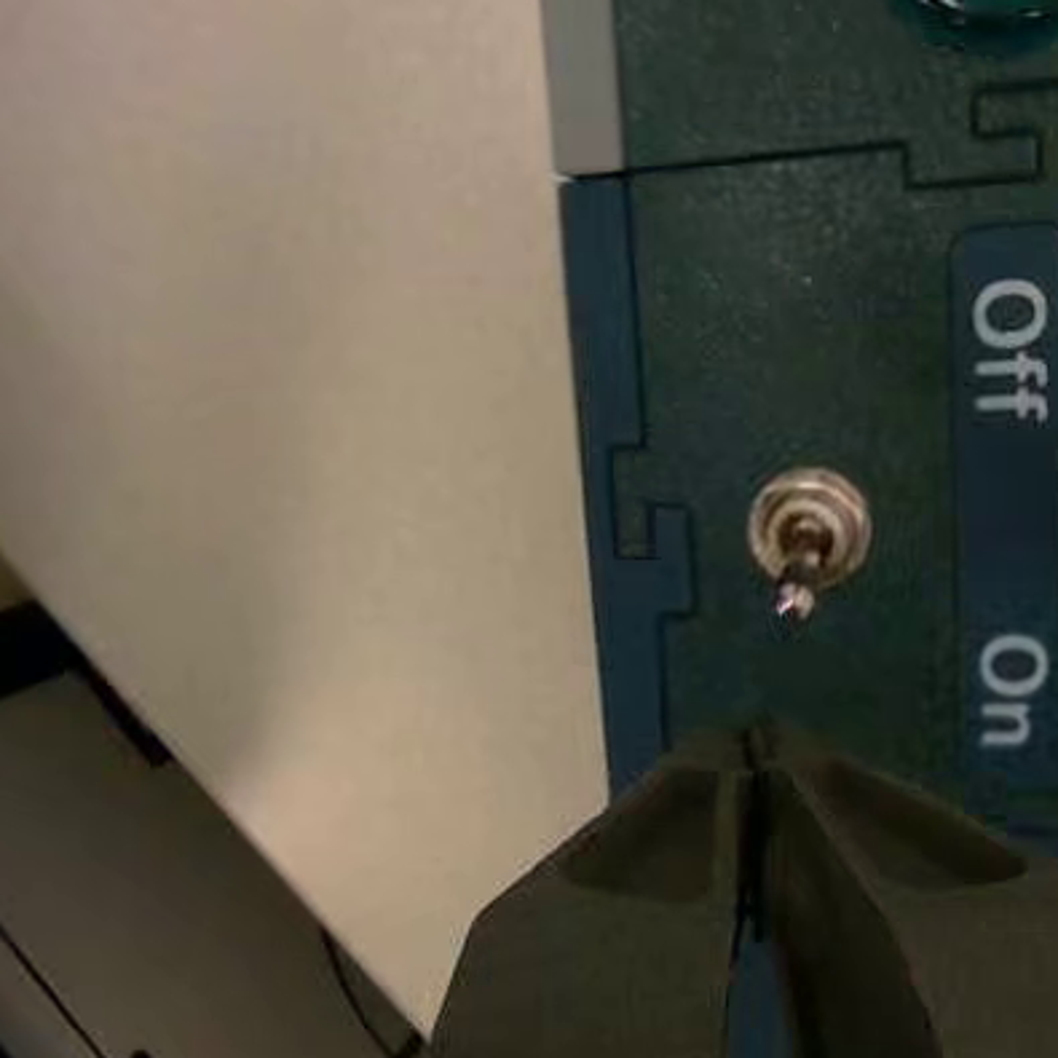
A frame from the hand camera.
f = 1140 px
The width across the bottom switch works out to 18 mm.
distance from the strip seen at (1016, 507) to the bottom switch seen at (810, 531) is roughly 29 mm
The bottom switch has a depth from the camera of 163 mm.
